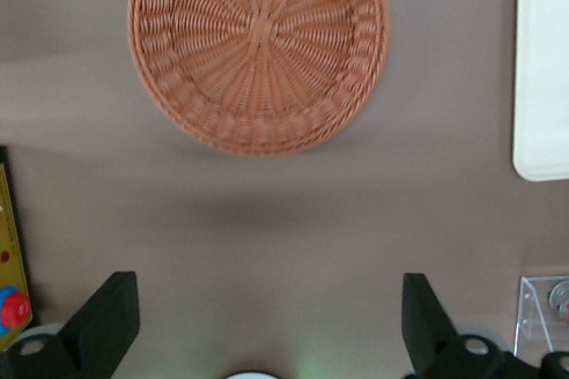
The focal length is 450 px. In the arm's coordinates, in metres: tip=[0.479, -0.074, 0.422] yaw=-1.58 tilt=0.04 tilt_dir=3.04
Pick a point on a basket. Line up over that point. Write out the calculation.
Basket: pixel (259, 21)
Going straight down, the gripper lands at: (296, 110)
Error right in the image: about -0.043 m
Error up in the image: about 0.109 m
Image right, in the arm's axes = (cos(yaw), sin(yaw)) = (cos(-1.58), sin(-1.58)) = (-0.009, -1.000)
Image up, in the arm's axes = (-sin(yaw), cos(yaw)) = (1.000, -0.009)
Move = error right * image right + error up * image up = -0.043 * (-0.009, -1.000) + 0.109 * (1.000, -0.009) = (0.109, 0.042) m
Target = tip + move = (0.479, -0.074) + (0.109, 0.042) = (0.588, -0.032) m
Distance to move = sqrt(0.109^2 + 0.042^2) = 0.117 m
Lined up before moving (within 0.02 m)? 0.117 >= 0.02, so no
